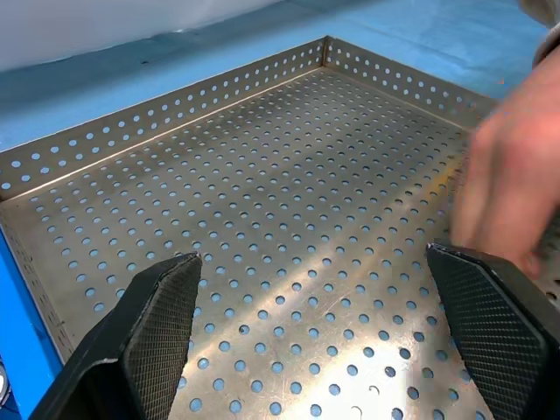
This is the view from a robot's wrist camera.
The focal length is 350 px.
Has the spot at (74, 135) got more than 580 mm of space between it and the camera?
No.
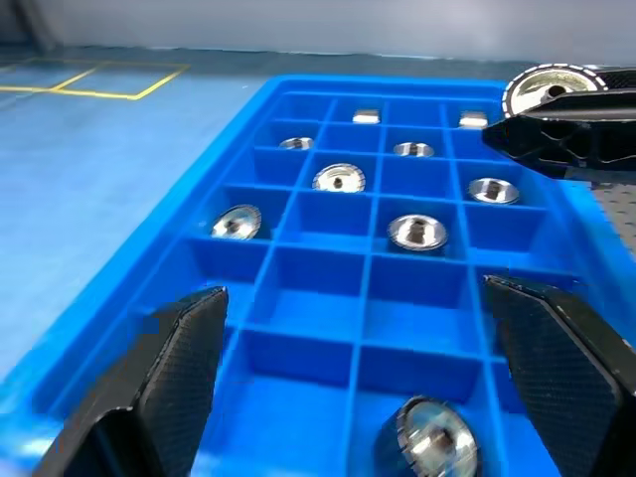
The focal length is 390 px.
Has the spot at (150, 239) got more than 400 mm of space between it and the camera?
No.
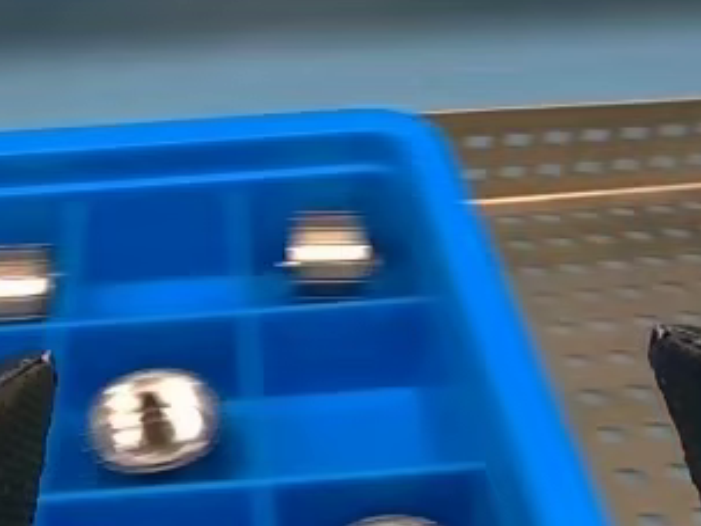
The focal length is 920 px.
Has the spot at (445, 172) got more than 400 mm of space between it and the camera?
No.
